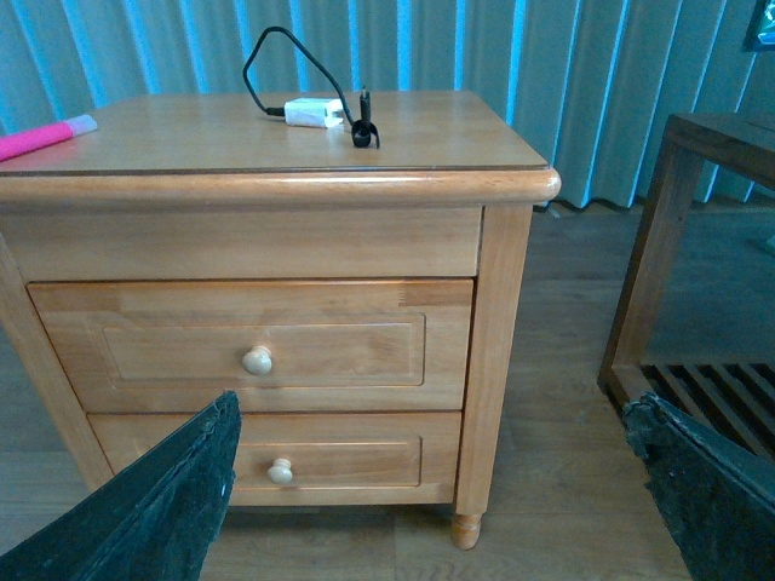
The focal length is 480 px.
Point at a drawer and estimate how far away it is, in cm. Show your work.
Position in the image: (380, 345)
Endpoints: (55, 348), (467, 345)
Size in the image = sqrt((467 - 55)^2 + (348 - 345)^2) = 412 px
Physical size ≈ 37.1 cm
Depth = focal length * physical size / size in the image = 480 * 37.1 / 412 = 43.2 cm
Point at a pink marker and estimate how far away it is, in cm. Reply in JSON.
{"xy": [17, 144], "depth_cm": 38.4}
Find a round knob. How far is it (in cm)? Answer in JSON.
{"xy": [257, 362], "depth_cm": 41.5}
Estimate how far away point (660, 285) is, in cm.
73.3
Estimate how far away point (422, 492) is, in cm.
54.2
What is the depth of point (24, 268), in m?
0.390
